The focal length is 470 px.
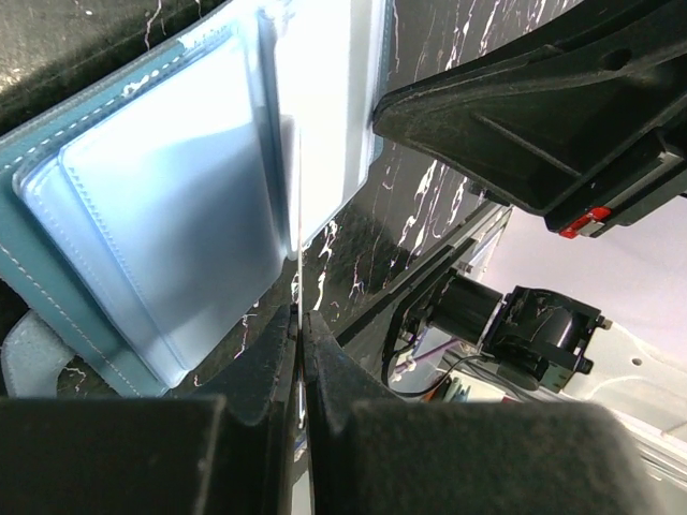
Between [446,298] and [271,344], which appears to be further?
[446,298]

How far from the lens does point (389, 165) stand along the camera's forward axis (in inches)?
10.12

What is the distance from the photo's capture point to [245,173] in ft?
0.448

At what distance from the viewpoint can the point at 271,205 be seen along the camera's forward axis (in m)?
0.158

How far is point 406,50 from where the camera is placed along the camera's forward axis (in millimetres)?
217

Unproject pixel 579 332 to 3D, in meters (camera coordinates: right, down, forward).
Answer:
(0.202, 0.065, 0.415)

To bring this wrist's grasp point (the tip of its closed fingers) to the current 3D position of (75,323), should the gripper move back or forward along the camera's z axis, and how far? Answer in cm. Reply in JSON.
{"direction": "back", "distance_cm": 3.9}

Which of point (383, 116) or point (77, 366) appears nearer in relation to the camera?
point (77, 366)

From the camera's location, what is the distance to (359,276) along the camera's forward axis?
0.958ft

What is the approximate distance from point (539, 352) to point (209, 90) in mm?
372

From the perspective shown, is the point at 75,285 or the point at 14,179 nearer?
the point at 14,179

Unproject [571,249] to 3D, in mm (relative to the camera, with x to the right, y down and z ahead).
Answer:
(324, -11, 688)

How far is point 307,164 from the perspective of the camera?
6.32 inches

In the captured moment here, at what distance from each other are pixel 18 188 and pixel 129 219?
27 millimetres

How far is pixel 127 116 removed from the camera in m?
0.094

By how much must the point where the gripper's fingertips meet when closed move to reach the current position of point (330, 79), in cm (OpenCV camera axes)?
(1.0, -7.6, 0.2)

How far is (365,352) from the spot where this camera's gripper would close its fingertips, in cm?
24.0

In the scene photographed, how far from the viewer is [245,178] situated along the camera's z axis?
138 mm

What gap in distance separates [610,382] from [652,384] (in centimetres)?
3.1

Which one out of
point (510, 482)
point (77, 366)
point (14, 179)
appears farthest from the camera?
point (77, 366)

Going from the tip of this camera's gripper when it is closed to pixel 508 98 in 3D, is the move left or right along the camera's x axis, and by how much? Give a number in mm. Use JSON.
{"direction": "right", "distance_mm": 74}

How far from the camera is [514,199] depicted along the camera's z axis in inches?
7.78

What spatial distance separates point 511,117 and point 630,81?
38 millimetres

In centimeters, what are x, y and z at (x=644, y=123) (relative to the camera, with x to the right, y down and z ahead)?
(10.1, -4.5, 16.3)

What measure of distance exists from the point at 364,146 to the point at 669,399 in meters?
0.366

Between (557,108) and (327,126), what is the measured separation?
8.5cm

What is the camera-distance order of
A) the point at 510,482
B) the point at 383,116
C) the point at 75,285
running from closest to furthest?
the point at 510,482
the point at 75,285
the point at 383,116
